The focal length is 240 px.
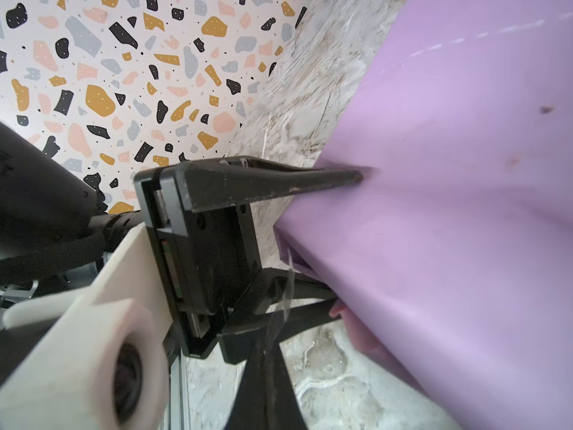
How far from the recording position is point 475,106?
3.42 inches

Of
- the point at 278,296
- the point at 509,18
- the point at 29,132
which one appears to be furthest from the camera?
the point at 29,132

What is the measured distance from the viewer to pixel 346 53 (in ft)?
1.122

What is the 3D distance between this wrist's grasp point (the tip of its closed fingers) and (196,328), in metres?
0.055

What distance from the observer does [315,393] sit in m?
0.170

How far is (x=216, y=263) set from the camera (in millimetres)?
125

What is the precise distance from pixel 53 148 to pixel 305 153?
24.17 inches

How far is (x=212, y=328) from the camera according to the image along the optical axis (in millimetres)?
140

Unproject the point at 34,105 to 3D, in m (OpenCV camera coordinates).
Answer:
(-0.560, -0.227, 0.482)

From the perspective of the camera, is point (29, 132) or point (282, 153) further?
point (29, 132)

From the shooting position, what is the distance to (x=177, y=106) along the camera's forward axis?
597mm

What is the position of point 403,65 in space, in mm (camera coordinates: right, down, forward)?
(52, -63, 113)

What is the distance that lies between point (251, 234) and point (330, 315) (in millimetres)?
77

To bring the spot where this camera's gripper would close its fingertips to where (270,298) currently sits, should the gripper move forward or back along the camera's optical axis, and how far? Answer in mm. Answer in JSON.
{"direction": "forward", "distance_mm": 58}

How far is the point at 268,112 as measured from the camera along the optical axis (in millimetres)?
493

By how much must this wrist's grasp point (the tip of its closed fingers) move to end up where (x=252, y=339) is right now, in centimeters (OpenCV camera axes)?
(-0.7, 0.8, 2.5)

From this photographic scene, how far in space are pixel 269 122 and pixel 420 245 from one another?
434mm

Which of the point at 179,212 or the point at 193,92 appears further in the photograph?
the point at 193,92

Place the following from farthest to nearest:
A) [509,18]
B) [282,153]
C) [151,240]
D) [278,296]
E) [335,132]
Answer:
[282,153] → [278,296] → [335,132] → [151,240] → [509,18]

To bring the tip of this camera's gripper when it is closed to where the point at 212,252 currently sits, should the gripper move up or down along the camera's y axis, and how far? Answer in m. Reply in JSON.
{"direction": "up", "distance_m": 0.031}

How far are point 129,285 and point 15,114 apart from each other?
0.698 metres

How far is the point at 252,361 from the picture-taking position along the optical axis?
0.078 m

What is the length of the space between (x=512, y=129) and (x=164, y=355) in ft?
0.415

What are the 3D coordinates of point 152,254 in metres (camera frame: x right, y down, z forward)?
(-0.068, 0.019, 0.116)

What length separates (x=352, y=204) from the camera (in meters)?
0.106

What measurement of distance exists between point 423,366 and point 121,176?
72.0cm

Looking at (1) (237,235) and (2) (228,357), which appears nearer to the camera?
(2) (228,357)
